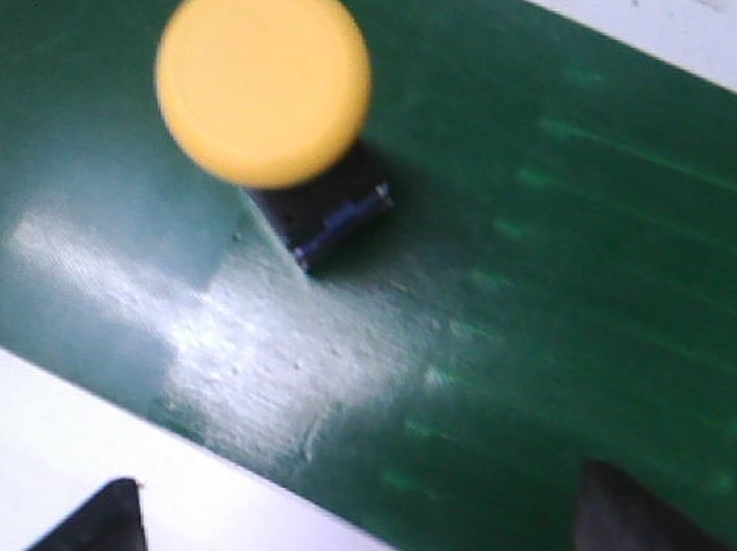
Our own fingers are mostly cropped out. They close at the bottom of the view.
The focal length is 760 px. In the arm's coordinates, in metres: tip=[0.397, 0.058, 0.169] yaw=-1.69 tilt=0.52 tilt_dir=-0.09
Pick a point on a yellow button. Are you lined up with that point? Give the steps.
Yellow button: pixel (263, 70)
Spot straight below the gripper: (377, 496)
Error right in the picture ≈ -0.016 m
Error up in the picture ≈ 0.072 m
Picture right, in the arm's axes = (cos(yaw), sin(yaw)) = (cos(-1.69), sin(-1.69)) = (-0.119, -0.993)
Picture up, in the arm's axes = (-sin(yaw), cos(yaw)) = (0.993, -0.119)
Move = error right × picture right + error up × picture up = -0.016 × (-0.119, -0.993) + 0.072 × (0.993, -0.119) = (0.073, 0.007) m
Goal = tip + move = (0.397, 0.058) + (0.073, 0.007) = (0.470, 0.065) m
Length of the move = √(0.073² + 0.007²) = 0.073 m
Lined up (within 0.02 m)? 0.073 ≥ 0.02, so no
